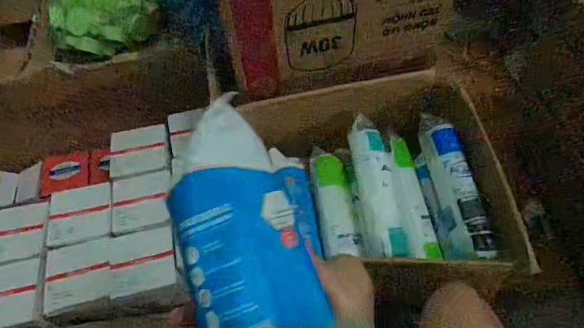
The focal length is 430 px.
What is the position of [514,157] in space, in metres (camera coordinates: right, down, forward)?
(0.375, -0.012, 0.719)

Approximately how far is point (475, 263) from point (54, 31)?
1032 millimetres

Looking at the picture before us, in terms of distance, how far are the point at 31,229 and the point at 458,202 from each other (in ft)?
2.753

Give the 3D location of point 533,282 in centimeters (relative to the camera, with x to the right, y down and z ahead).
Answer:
(37.4, 18.4, 66.1)

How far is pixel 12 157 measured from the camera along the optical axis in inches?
41.61

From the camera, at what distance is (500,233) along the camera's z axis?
0.714m

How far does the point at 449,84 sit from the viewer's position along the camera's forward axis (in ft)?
2.634

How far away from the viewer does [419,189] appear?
2.735 feet

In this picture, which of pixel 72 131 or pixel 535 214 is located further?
pixel 72 131

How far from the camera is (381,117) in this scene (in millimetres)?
871

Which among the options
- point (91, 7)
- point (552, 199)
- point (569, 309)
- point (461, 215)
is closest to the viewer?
point (569, 309)

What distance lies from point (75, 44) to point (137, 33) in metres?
0.149

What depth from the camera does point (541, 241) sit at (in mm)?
666

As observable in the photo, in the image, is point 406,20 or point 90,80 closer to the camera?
point 406,20

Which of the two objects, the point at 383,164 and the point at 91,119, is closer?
the point at 383,164

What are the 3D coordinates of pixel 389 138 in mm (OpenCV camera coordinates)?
(199, -53, 871)

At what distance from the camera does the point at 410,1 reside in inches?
31.74

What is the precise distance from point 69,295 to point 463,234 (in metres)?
0.705

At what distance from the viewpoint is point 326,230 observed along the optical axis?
0.821 metres

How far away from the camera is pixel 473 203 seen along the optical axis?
2.479 ft

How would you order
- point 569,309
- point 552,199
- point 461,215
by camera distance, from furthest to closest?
point 461,215
point 552,199
point 569,309

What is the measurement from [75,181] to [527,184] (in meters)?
1.034

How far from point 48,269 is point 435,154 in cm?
76.6
